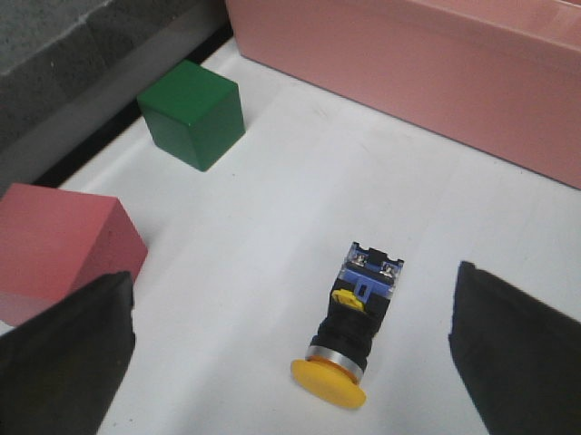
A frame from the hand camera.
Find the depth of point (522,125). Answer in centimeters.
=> It's 28.3 cm away.
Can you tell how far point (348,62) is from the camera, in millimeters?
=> Approximately 326 mm.
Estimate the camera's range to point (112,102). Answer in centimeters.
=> The camera is 31.1 cm from point (112,102).
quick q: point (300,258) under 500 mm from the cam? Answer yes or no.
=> yes
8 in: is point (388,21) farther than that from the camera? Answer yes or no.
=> yes
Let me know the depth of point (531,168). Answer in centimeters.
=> It's 30.5 cm away.
